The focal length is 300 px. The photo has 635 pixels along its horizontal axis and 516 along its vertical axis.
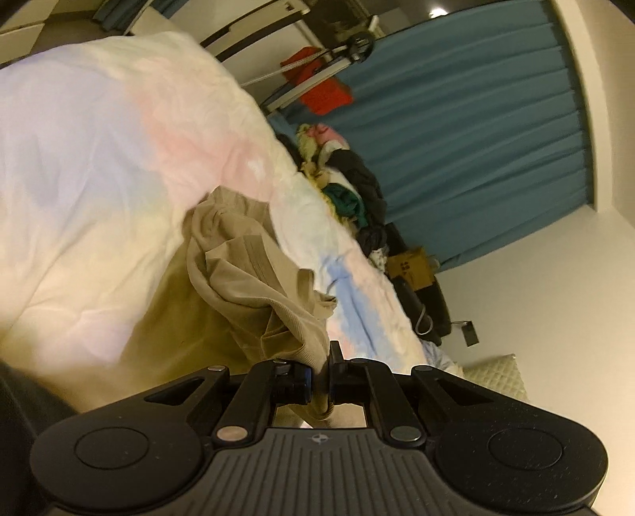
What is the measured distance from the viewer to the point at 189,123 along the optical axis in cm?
40.8

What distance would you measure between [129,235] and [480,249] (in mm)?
2379

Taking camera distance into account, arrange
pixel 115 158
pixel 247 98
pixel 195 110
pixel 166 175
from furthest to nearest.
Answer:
pixel 247 98, pixel 195 110, pixel 166 175, pixel 115 158

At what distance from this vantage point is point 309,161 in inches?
55.09

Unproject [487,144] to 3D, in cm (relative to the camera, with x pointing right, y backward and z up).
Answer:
(107.1, -154.8, 86.7)

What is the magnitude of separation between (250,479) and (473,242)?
2403 mm

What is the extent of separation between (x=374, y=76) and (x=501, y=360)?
5.925 ft

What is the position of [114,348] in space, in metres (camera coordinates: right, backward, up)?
(-0.184, -0.209, -0.062)

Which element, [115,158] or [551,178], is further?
[551,178]

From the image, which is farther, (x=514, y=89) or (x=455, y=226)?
(x=455, y=226)

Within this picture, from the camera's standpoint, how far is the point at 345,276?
77.5cm

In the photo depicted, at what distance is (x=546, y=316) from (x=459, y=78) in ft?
5.241

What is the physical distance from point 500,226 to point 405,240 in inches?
31.31

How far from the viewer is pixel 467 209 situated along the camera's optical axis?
1.897 m

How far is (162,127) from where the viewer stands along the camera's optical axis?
0.348 m

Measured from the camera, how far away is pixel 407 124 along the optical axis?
5.017 feet

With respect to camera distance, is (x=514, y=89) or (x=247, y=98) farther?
(x=514, y=89)

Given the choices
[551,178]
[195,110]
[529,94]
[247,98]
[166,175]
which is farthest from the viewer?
[551,178]

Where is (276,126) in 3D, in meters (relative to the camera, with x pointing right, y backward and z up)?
(-0.227, -1.303, 0.747)

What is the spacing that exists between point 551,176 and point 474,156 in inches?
29.02

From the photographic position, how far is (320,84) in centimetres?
112.5

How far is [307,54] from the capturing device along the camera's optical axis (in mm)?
1055

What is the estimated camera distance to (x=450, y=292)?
7.020 feet
